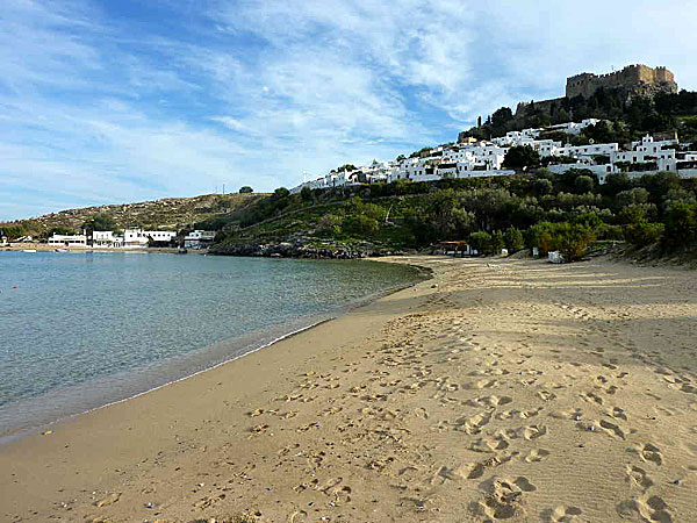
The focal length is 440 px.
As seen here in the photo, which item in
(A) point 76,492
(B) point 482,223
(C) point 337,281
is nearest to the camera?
(A) point 76,492

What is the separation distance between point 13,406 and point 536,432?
9699 mm

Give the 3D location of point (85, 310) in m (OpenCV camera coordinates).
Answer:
(-13.12, 2.46, 21.98)

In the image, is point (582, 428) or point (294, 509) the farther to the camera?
point (582, 428)

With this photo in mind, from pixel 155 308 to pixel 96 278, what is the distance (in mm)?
24634

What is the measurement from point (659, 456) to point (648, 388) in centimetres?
238

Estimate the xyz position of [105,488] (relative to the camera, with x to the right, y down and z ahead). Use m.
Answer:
(-2.92, 2.72, 5.29)

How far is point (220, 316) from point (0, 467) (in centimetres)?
1363

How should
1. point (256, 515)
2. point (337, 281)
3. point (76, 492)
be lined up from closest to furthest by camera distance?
1. point (256, 515)
2. point (76, 492)
3. point (337, 281)

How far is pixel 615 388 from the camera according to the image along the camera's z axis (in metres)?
6.71

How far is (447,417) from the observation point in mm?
6215

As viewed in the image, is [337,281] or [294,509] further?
[337,281]

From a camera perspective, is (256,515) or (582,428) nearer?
(256,515)

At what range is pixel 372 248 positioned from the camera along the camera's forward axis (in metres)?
76.6

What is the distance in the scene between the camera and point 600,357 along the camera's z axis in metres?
8.53

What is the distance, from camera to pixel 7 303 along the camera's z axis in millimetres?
24688

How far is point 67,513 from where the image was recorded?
478 centimetres

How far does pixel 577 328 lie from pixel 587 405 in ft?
19.0

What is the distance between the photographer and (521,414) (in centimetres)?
604

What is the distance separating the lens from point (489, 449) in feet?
16.8

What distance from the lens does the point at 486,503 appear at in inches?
161

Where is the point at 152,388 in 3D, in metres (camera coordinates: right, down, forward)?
(-4.32, 2.81, 9.73)

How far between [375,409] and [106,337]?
12392 mm
